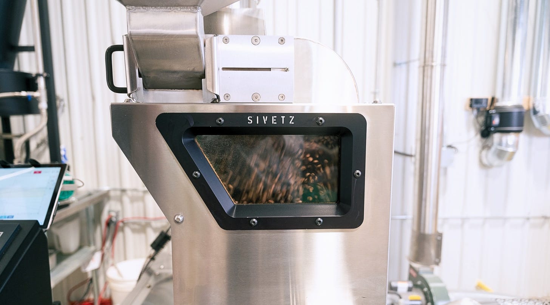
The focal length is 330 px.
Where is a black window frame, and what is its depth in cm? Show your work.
Position in the image: (275, 212)
Endpoints: (167, 144), (364, 185)
Apparent size = √((364 − 167)² + (185 − 144)²) = 201 px
True size ≈ 37.5 cm
Distance from the camera = focal length × true size / apparent size = 330 × 37.5 / 201 = 61.6 cm
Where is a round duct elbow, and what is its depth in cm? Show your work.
Position in the image: (500, 149)
Endpoints: (483, 164), (518, 133)
Apparent size = √((518 − 483)² + (164 − 133)²) = 47 px
True size ≈ 23.3 cm
Distance from the camera = focal length × true size / apparent size = 330 × 23.3 / 47 = 163.6 cm
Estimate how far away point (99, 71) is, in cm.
163.0
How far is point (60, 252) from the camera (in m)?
1.549
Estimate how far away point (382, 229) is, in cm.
63.0
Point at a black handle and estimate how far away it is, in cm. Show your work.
Position in the image: (110, 68)
Endpoints: (111, 45), (115, 92)
Apparent size = √((115 − 111)² + (92 − 45)²) = 47 px
True size ≈ 9.1 cm
Distance from the camera = focal length × true size / apparent size = 330 × 9.1 / 47 = 63.9 cm
